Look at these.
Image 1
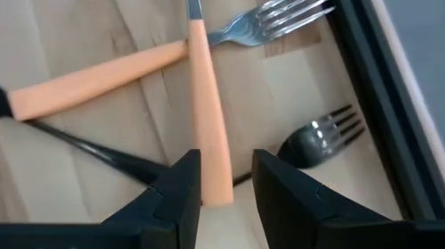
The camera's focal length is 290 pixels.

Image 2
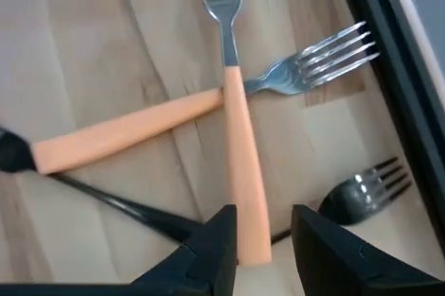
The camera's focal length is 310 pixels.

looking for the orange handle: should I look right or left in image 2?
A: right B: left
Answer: B
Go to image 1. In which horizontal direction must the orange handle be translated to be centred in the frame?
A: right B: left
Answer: A
